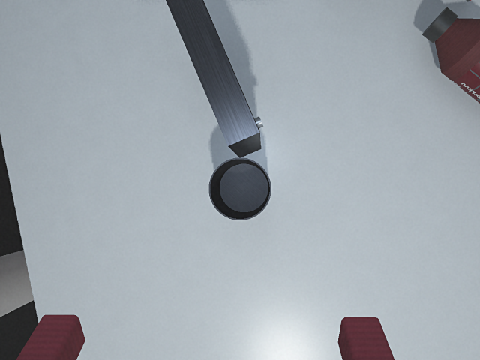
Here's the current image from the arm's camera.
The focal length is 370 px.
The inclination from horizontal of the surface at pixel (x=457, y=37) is 43°.
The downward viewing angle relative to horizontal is 86°.
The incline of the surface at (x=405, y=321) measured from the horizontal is 0°.
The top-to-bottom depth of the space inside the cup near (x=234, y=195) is 6.5 centimeters.
